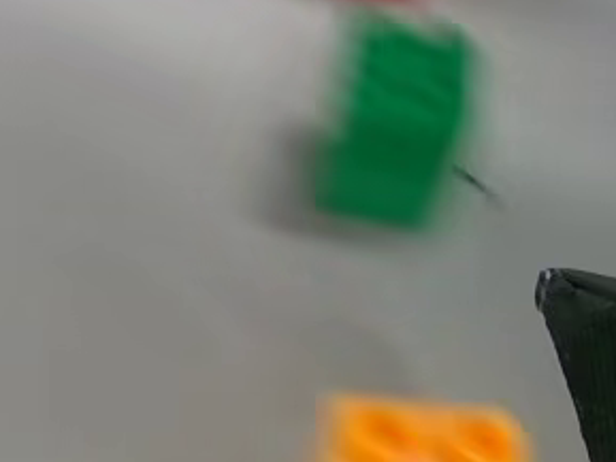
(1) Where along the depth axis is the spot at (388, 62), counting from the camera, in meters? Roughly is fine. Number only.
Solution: 0.20
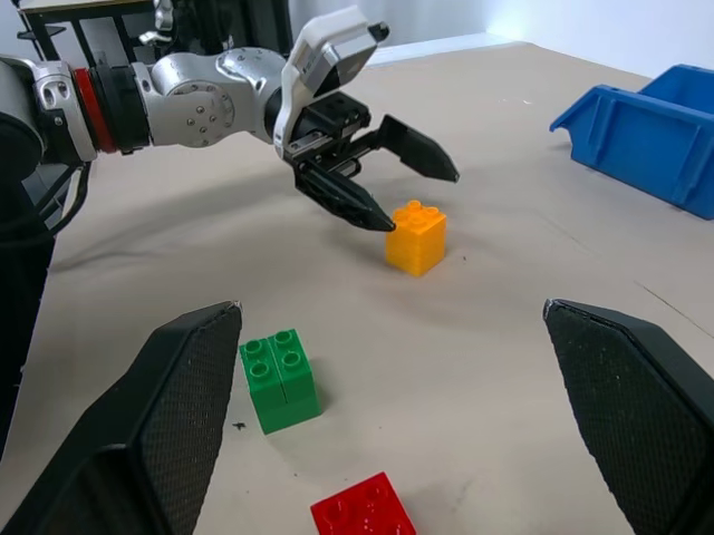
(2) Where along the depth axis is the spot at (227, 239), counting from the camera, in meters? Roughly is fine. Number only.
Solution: 0.36
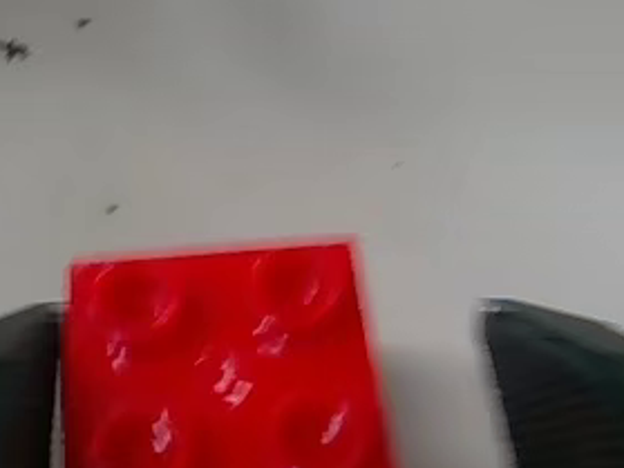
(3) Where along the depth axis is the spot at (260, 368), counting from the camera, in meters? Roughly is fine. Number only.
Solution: 0.10
